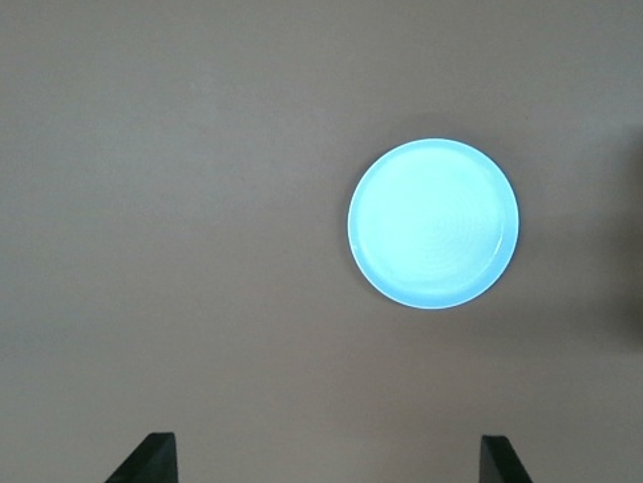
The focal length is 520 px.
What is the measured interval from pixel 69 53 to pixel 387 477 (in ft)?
2.00

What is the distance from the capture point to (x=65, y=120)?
0.61 m

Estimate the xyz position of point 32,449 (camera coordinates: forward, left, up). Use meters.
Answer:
(0.661, 0.364, -0.263)

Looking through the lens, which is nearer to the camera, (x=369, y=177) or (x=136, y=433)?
(x=369, y=177)

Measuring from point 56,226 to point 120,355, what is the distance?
0.554 feet

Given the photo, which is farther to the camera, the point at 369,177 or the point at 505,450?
the point at 369,177

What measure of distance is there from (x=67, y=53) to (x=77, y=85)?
0.04 metres

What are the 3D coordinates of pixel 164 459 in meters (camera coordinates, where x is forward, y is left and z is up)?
(0.144, 0.044, -0.061)

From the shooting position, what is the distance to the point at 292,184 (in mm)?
587

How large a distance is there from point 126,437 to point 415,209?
0.45 meters

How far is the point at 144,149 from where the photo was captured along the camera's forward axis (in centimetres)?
60.3

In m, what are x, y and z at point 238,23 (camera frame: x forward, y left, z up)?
(0.576, 0.088, 0.235)

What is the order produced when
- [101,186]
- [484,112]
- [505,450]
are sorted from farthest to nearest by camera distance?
1. [101,186]
2. [484,112]
3. [505,450]

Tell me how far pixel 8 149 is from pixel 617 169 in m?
0.69

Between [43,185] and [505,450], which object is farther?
[43,185]

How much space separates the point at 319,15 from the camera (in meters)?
0.56

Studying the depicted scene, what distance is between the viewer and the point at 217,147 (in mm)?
592

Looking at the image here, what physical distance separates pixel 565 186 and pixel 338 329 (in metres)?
0.30

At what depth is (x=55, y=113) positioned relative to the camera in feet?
2.00

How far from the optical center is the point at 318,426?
613 mm

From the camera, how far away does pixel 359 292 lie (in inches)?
23.23

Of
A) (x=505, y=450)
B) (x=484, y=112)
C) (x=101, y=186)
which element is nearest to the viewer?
(x=505, y=450)

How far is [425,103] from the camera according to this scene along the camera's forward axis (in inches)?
22.04
